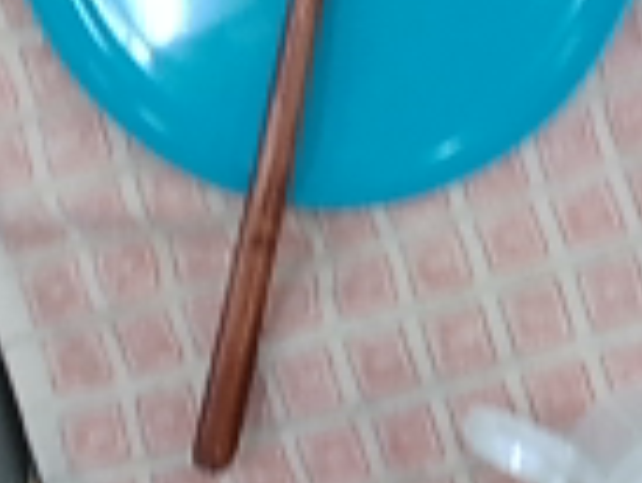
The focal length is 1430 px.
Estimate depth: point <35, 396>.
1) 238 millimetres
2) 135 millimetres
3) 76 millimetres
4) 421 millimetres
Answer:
4)
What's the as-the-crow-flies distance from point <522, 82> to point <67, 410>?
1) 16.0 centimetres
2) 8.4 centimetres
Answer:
1)
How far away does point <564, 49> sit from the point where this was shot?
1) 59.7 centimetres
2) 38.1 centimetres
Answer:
2)
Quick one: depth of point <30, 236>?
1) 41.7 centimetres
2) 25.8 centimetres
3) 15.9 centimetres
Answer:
1)
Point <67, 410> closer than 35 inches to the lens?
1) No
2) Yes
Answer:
2)
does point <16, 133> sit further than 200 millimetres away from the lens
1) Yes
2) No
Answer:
1)
